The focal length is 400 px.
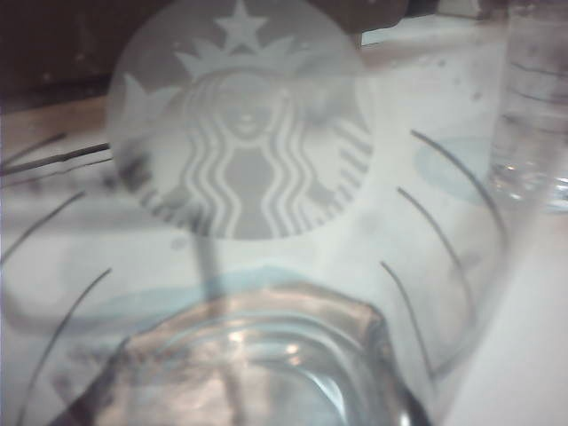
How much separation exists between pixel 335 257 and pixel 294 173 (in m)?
0.07

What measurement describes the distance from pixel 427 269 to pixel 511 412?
6.0 cm

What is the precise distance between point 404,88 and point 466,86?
52mm

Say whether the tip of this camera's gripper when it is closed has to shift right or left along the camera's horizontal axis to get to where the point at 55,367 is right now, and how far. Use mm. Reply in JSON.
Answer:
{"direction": "left", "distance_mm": 64}

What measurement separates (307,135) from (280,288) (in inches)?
5.35

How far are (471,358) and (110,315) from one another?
12.2cm

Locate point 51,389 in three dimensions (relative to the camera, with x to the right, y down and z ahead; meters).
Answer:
(-0.071, 0.052, 0.119)

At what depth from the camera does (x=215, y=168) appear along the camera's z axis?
0.23 metres

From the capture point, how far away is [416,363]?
0.12m

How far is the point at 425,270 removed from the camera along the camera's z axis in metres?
0.16

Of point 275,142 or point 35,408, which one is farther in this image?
point 275,142

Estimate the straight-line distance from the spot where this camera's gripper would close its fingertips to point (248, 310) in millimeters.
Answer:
52

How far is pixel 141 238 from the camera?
180 mm

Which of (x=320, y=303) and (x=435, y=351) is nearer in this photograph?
(x=435, y=351)

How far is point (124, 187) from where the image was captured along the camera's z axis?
21.5 centimetres

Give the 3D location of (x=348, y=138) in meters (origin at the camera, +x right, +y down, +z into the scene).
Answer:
(0.037, -0.049, 0.261)

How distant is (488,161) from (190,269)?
17.5 centimetres

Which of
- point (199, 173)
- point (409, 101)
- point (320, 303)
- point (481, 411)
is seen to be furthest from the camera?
point (409, 101)

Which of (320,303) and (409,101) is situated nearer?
(320,303)

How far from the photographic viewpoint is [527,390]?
0.375 feet

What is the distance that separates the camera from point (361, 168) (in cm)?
23.0

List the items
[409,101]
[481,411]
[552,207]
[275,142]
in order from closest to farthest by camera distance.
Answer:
1. [481,411]
2. [552,207]
3. [275,142]
4. [409,101]

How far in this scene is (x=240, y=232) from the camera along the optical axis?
18.3cm

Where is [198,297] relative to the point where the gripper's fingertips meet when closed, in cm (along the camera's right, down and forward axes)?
(-2.6, -0.6, 5.7)

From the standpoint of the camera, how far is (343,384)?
0.394ft

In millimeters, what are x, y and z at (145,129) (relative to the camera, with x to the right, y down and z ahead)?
(-98, -57, 272)
